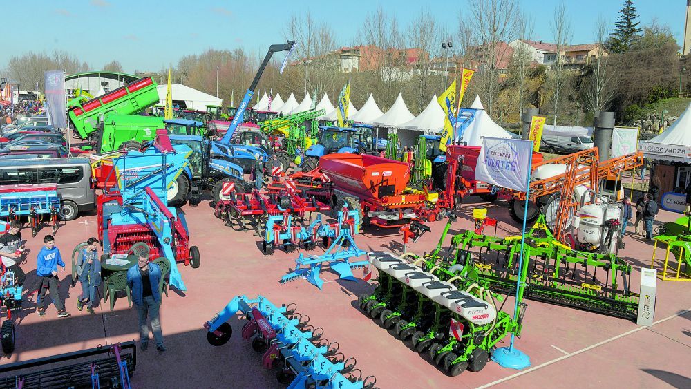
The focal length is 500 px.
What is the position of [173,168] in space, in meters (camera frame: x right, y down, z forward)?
(-3.78, -0.56, 10.94)

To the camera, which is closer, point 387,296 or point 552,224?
point 387,296

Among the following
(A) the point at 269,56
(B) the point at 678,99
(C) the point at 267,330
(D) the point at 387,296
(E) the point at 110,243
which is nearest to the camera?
(C) the point at 267,330

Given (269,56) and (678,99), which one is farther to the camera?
(678,99)

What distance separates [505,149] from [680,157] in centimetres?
1231

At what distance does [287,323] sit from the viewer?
615cm

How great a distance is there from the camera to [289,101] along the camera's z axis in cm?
4456

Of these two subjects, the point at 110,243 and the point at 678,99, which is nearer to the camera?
the point at 110,243

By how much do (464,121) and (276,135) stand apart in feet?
42.0

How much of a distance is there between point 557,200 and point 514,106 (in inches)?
1240

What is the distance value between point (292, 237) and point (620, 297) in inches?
245

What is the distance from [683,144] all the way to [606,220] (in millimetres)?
8930

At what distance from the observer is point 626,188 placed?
2042 cm

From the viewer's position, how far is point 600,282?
9.76 meters

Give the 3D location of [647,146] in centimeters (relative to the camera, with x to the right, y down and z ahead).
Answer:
(1069, -169, 1764)

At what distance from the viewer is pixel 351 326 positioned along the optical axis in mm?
7477

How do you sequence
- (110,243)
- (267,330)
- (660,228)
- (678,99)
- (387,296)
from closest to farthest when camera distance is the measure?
(267,330), (387,296), (110,243), (660,228), (678,99)

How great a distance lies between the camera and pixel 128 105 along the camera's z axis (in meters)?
24.4

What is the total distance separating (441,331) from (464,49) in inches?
1341

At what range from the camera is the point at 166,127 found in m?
21.8

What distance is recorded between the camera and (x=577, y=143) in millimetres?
31281

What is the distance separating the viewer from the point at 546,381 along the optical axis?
20.4 ft

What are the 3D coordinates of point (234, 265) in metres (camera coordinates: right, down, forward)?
(-2.23, 1.43, 10.04)
